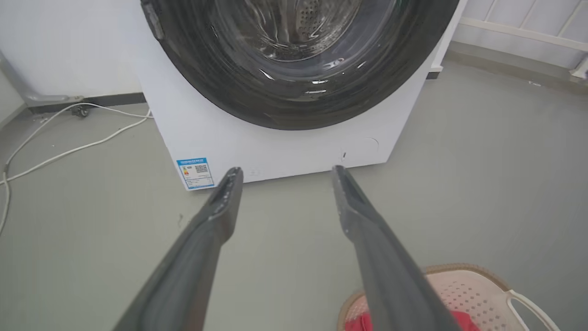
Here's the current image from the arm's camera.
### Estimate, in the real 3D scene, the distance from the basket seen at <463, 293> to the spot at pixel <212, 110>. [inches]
around 23.2 inches

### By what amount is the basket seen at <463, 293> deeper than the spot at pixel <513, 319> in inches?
around 2.6 inches

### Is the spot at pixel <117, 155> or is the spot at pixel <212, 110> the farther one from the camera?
the spot at pixel <117, 155>

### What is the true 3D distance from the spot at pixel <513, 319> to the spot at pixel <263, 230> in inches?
around 19.4 inches

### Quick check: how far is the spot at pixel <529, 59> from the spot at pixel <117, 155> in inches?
around 90.6 inches

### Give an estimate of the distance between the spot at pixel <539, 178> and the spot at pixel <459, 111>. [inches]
around 16.6 inches

